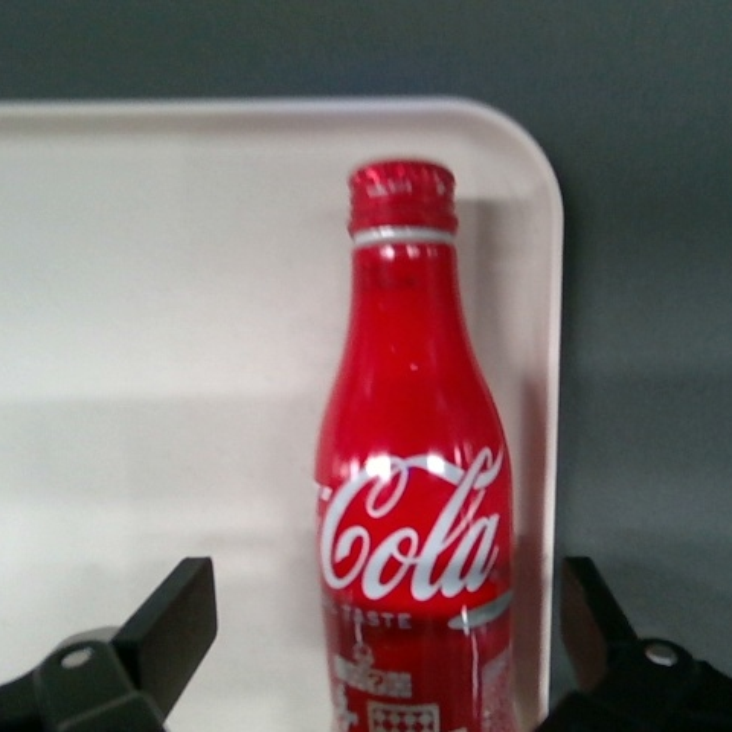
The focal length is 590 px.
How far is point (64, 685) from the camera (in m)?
0.090
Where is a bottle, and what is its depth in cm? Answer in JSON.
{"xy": [414, 461], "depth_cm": 14.1}
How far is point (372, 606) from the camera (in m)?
0.143
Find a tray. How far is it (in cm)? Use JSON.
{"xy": [134, 263], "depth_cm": 19.1}
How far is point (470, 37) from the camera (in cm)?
18.4
